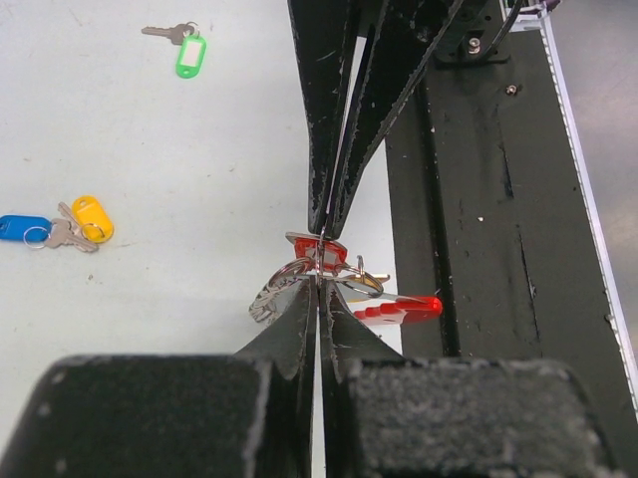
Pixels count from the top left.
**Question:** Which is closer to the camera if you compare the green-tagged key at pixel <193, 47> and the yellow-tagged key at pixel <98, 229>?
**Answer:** yellow-tagged key

